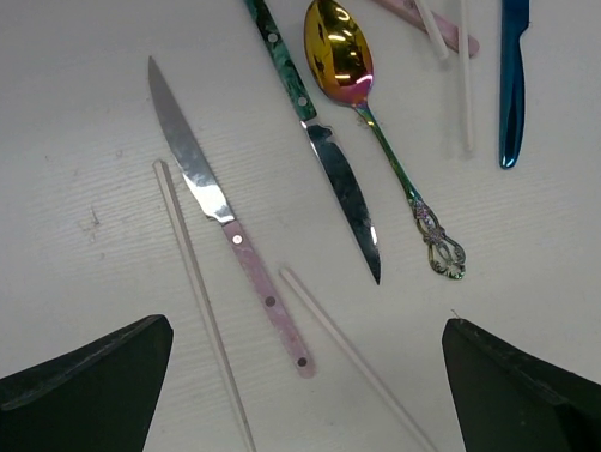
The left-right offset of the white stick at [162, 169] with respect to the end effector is 10.0 cm left.
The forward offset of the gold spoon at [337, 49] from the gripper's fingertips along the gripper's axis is 21.0 cm.
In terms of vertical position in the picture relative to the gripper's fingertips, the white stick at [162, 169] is further up.
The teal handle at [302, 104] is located 20.8 cm from the end effector's fingertips.
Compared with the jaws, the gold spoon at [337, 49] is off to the right.
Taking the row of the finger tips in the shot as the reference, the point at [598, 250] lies above it.
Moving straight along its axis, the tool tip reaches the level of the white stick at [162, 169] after 16.1 cm.
